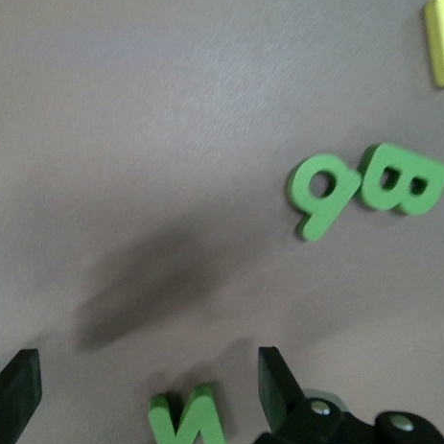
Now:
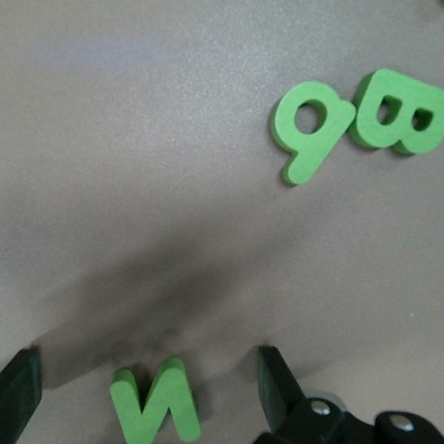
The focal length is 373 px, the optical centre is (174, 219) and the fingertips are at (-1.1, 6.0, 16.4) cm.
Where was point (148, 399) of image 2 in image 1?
[181, 422]
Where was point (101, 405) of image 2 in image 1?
[139, 428]
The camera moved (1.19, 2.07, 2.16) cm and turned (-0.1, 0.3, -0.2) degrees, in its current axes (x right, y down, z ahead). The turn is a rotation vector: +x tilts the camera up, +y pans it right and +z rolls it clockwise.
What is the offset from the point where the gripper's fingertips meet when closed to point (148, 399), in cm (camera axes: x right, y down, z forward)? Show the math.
Match in image 1: (181, 422)
Lens distortion: small
Without the rotation = (181, 422) rotated by (0.1, -0.3, 0.2) degrees = (178, 421)
Disparity in x = 178 - 148 = 30 px
Pixels from centre = 178 - 174 = 4 px
Depth = (focal length * move right - pixels from centre * move ahead) / disparity = (373 * 1.19 - 4 * 2.16) / 30 = (443.87 - 8.64) / 30 = 435.23 / 30 = 14.5 cm
Right of the camera = (x - centre x) * depth / focal length = (148 - 174) * 14.5 / 373 = -1.0 cm
Down from the camera = (y - centre y) * depth / focal length = (399 - 219) * 14.5 / 373 = 7.0 cm
Offset = (right, down, depth) - fingertips = (-1.0, 7.0, 14.5) - (-1.1, 6.0, 16.4) = (0.1, 1.0, -1.9) cm
If I closed now, would that point be between the fingertips? yes
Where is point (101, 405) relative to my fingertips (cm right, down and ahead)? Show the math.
Match in image 1: (139, 428)
Lens distortion: small
Without the rotation = (139, 428) rotated by (0.1, -0.3, 0.2) degrees = (136, 427)
Disparity in x = 136 - 101 = 35 px
Pixels from centre = 136 - 174 = -38 px
Depth = (focal length * move right - pixels from centre * move ahead) / disparity = (373 * 1.19 - (-38) * 2.16) / 35 = (443.87 - (-82.08)) / 35 = 525.95 / 35 = 15.0 cm
Right of the camera = (x - centre x) * depth / focal length = (101 - 174) * 15.0 / 373 = -2.9 cm
Down from the camera = (y - centre y) * depth / focal length = (405 - 219) * 15.0 / 373 = 7.5 cm
Offset = (right, down, depth) - fingertips = (-2.9, 7.5, 15.0) - (-1.1, 6.0, 16.4) = (-1.8, 1.5, -1.4) cm
If I closed now, would that point be between the fingertips? maybe
